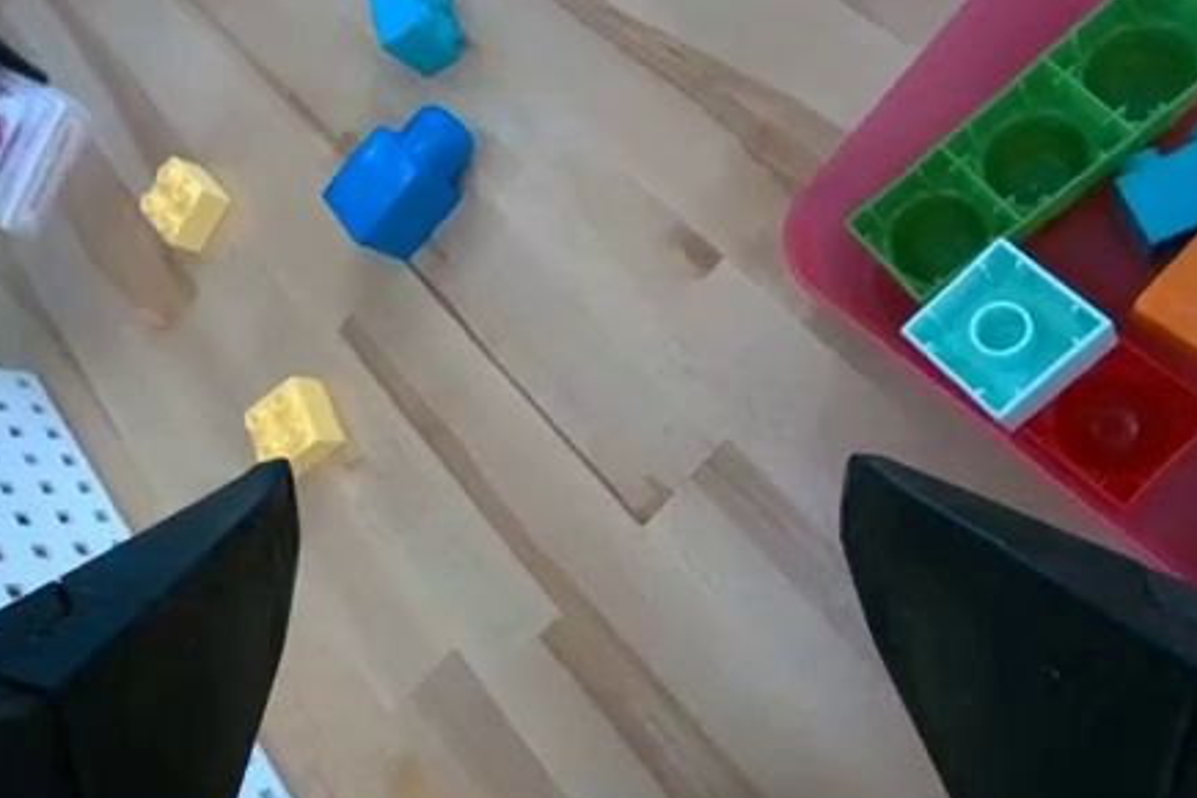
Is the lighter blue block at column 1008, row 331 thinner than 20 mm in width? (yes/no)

No

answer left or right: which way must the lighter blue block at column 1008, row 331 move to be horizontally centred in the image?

left

